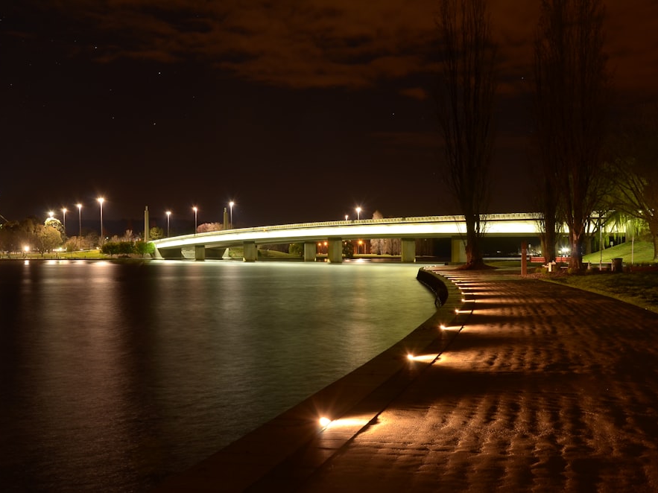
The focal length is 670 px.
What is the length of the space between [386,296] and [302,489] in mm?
29991

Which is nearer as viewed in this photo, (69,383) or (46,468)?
(46,468)

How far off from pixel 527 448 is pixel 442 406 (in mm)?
1713

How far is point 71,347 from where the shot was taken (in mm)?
17849

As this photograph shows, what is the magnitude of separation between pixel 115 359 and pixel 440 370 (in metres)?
8.41

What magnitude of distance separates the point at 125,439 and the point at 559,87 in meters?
32.7

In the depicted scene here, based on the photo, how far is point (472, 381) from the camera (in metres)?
9.62

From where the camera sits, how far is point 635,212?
4865 centimetres

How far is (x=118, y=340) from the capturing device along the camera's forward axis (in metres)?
19.0

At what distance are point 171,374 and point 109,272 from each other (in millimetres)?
66532

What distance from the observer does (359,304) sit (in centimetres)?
3074

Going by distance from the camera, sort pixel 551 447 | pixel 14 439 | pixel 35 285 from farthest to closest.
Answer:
1. pixel 35 285
2. pixel 14 439
3. pixel 551 447

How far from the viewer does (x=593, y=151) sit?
34.6m

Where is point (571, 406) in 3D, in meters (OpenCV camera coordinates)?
(2.92, 1.92, 8.11)

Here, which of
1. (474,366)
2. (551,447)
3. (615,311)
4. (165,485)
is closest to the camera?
(165,485)

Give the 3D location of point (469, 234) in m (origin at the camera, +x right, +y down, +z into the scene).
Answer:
(10.35, -0.85, 49.63)

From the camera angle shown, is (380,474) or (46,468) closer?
(380,474)

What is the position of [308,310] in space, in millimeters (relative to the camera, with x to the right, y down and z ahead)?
(-868, 2685, 28090)

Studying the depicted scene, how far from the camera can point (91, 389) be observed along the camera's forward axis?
11.9m

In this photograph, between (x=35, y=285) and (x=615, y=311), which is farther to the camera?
(x=35, y=285)

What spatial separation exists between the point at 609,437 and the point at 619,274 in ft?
91.6

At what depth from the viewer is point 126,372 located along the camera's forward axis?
45.1 ft

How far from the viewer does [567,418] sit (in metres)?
7.50
